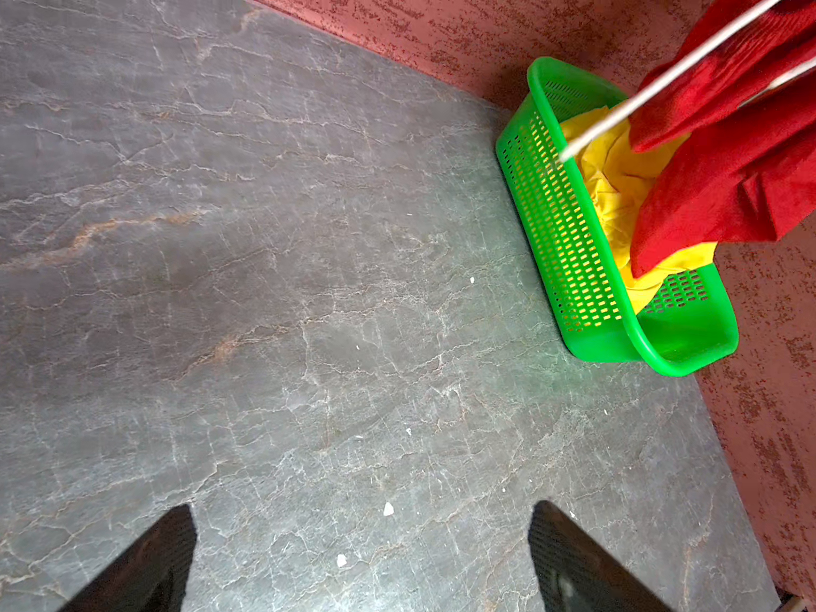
Where is the green perforated basket at (569, 238) left-right relative to the gripper fingers, and how far? (Unit: millimetres) -> right: 238
How far does the hand need to go straight ahead to be even with the green perforated basket at (569, 238)? (Unit: millimetres) Just the number. -> 335
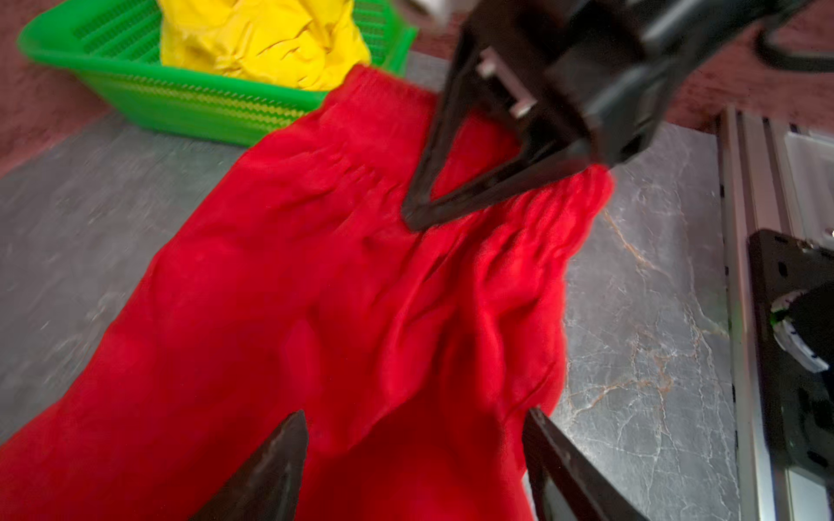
Where is the gathered waistband at (361, 153) left-right relative to the gripper fingers, and how far? (Unit: millimetres) -> left: 25
How far does the hand need to go straight ahead to be even with the gathered waistband at (361, 153)? (Unit: millimetres) Just the number. -> 95
